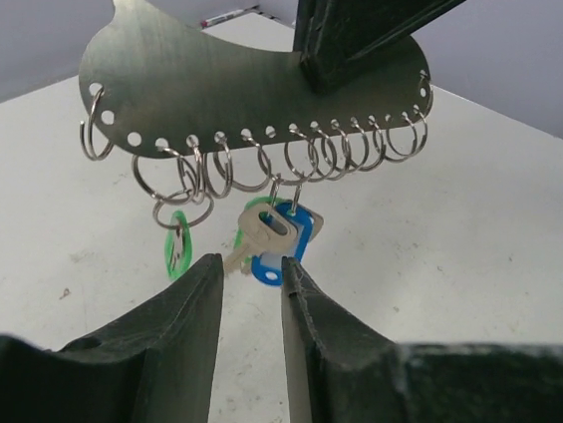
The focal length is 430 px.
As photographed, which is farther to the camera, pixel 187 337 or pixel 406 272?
pixel 406 272

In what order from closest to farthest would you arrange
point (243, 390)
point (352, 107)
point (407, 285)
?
point (352, 107) < point (243, 390) < point (407, 285)

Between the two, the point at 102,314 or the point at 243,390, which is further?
the point at 102,314

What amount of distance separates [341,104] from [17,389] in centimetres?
15.4

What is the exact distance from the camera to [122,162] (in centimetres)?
46.9

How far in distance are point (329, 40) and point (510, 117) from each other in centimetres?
74.2

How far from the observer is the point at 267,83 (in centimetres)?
15.3

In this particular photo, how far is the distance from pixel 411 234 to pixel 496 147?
0.270m

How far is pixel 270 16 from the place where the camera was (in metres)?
0.929

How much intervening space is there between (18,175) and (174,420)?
1.438 ft

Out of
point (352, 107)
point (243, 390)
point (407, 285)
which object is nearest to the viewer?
point (352, 107)

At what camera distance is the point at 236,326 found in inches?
13.69

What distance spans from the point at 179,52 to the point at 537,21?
2.433 feet

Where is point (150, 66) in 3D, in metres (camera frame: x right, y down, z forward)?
(-0.040, -0.045, 0.132)

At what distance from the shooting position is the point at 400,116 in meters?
0.187

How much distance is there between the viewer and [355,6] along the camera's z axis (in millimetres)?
159

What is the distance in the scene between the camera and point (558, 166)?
62.5cm

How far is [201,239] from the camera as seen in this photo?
408mm

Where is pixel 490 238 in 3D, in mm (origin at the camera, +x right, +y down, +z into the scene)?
(231, 30, 483)

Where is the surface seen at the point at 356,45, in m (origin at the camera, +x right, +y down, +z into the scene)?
(0.028, -0.061, 0.161)

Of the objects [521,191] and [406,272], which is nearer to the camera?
[406,272]

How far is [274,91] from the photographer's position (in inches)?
6.07

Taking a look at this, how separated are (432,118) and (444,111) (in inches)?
1.49
